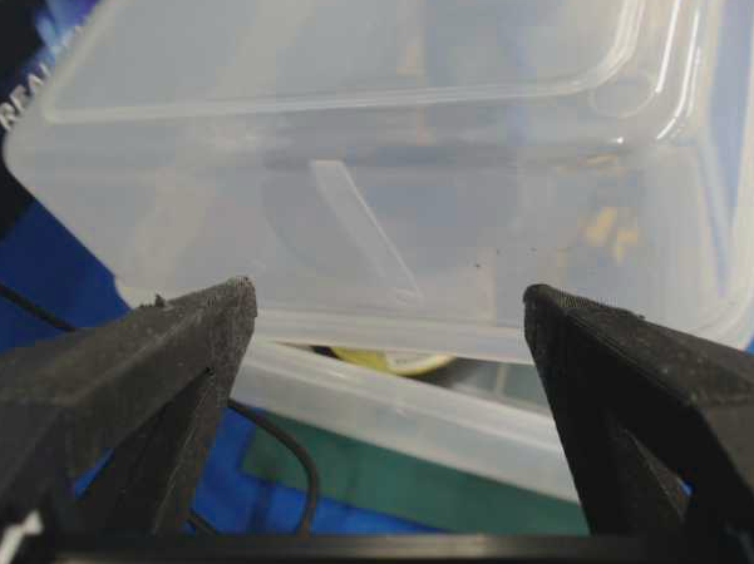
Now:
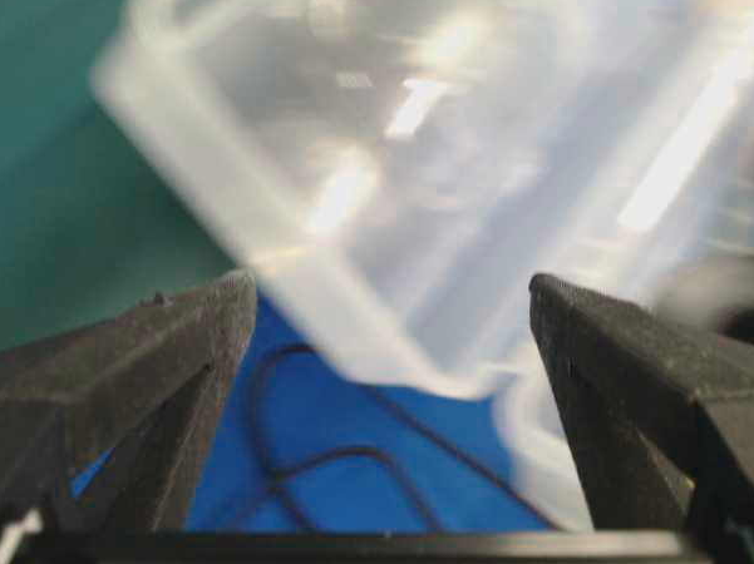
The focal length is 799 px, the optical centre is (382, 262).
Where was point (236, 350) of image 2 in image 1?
on the gripper
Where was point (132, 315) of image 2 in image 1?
on the gripper
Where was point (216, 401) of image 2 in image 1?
on the gripper
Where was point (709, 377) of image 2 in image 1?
on the gripper
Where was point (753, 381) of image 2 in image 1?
on the gripper
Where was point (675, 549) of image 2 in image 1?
on the gripper
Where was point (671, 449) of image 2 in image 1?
on the gripper
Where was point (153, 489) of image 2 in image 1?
on the gripper
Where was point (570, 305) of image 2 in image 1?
on the gripper
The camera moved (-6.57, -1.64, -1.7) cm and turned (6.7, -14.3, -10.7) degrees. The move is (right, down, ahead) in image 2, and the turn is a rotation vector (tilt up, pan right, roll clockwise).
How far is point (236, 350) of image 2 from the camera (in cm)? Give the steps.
Match in image 1: it moves with the camera, so can't triangulate
Depth by eye ≈ 15.6 cm
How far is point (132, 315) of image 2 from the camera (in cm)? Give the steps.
Match in image 1: it moves with the camera, so can't triangulate
Depth by eye ≈ 13.0 cm
